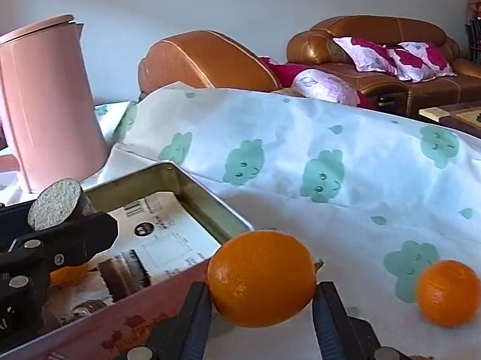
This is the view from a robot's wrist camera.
depth reading for the orange @ (260, 275):
108 mm
gripper opening for the orange @ (260, 275):
37 mm
